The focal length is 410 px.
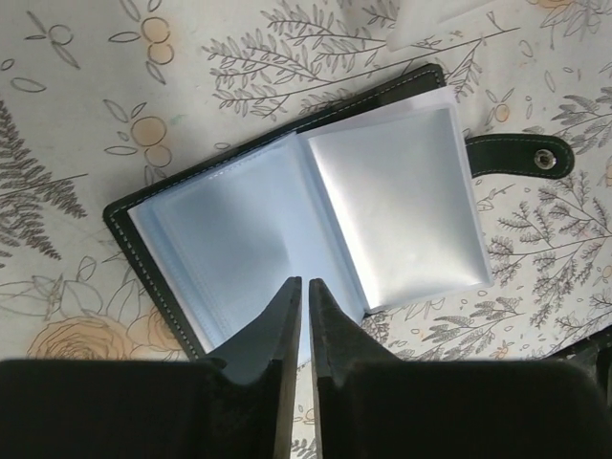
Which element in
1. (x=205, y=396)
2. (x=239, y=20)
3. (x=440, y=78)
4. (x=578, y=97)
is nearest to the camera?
(x=205, y=396)

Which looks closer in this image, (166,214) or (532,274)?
(166,214)

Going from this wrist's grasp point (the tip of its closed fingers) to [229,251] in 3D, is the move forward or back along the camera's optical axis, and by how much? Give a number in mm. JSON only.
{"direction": "forward", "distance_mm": 27}

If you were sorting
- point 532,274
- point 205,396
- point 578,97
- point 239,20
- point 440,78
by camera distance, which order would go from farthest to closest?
point 532,274, point 578,97, point 440,78, point 239,20, point 205,396

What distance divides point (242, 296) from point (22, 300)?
85mm

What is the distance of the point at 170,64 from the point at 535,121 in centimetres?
18.8

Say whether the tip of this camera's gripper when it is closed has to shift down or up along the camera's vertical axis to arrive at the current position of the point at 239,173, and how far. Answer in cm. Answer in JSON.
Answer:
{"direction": "up", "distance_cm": 4.2}

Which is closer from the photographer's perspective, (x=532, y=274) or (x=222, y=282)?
(x=222, y=282)

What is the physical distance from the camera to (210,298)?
177 mm

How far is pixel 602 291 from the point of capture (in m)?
0.275

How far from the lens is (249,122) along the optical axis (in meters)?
0.171

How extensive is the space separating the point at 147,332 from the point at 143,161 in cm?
7.3

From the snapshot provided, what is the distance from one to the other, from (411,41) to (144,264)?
15.0 centimetres

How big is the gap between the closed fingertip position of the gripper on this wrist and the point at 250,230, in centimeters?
4.1

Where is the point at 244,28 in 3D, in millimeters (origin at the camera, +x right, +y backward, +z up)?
(-24, -161, 79)

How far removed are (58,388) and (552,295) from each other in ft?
0.949

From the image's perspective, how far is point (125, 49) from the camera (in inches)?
5.90

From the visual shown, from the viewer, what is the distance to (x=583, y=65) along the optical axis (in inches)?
8.78

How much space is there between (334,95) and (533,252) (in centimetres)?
15.8

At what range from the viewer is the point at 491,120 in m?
0.211

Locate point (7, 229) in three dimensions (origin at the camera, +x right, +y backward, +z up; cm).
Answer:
(-11.0, -15.1, 0.0)

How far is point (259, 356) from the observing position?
3.11 inches

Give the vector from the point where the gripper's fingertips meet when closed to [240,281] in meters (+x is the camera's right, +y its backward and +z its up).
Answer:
(-0.029, -0.033, -0.003)

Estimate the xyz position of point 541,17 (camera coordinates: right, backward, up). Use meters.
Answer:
(0.120, -0.206, 0.108)

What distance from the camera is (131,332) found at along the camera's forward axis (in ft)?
0.574

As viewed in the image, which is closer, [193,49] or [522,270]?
[193,49]

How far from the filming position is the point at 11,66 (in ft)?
0.459
